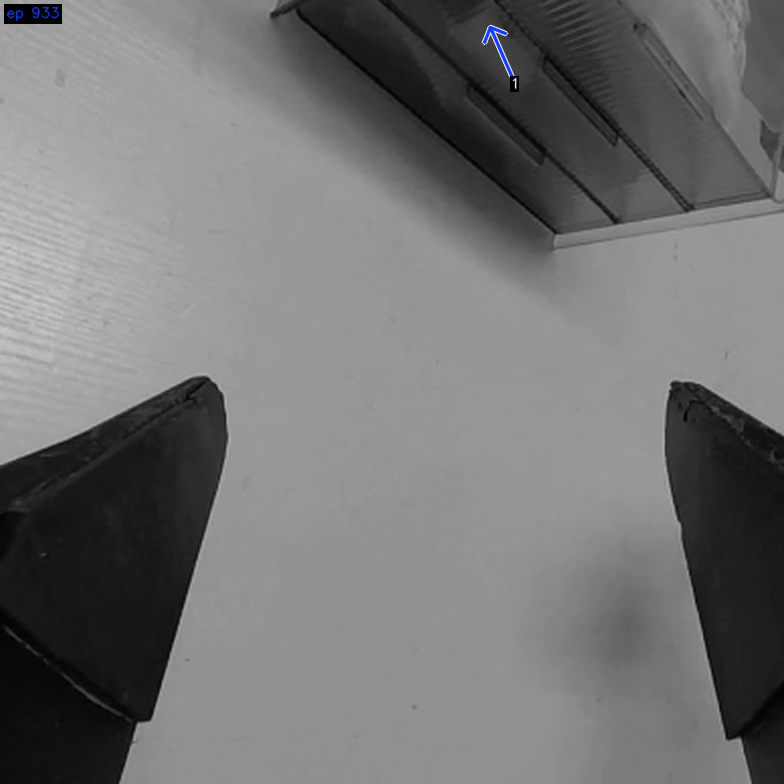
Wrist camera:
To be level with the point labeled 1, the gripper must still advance 25 cm.
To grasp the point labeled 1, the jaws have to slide right.
